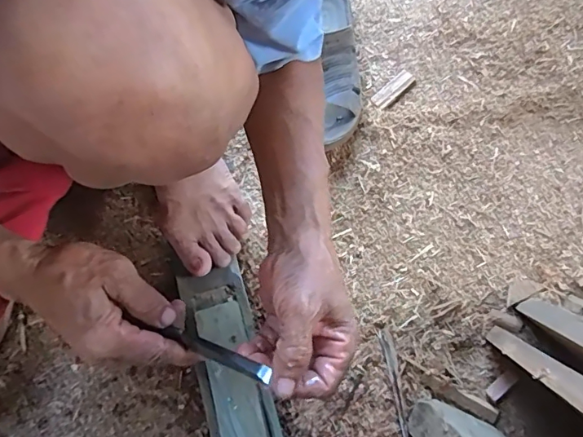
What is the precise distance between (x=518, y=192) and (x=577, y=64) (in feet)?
0.72

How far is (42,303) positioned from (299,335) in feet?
0.66

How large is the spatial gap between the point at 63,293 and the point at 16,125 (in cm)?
17.0

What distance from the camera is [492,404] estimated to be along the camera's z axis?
56.0cm

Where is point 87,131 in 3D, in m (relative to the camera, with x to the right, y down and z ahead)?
(-0.091, -0.040, 0.219)

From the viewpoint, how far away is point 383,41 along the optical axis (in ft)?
2.35

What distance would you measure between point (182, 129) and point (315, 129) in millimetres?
196

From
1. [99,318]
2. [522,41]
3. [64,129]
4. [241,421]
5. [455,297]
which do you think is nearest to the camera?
[64,129]

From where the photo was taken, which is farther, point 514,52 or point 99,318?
point 514,52

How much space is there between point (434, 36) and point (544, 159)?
0.25 meters

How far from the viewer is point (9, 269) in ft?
1.23

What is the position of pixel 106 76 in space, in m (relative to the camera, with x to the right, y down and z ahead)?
(-0.078, -0.061, 0.206)

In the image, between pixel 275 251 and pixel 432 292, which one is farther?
pixel 432 292

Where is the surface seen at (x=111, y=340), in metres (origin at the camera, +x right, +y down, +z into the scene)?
(-0.134, 0.091, 0.369)

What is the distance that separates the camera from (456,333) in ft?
1.94

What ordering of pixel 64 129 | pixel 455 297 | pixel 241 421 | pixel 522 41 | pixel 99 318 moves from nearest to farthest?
1. pixel 64 129
2. pixel 99 318
3. pixel 241 421
4. pixel 455 297
5. pixel 522 41

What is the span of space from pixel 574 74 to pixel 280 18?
1.761ft

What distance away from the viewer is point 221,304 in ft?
1.85

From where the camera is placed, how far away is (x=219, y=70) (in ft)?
0.79

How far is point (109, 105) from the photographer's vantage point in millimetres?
214

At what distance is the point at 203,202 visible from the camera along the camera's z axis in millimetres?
584

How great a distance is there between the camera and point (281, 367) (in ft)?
1.06

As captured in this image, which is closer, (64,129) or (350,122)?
(64,129)
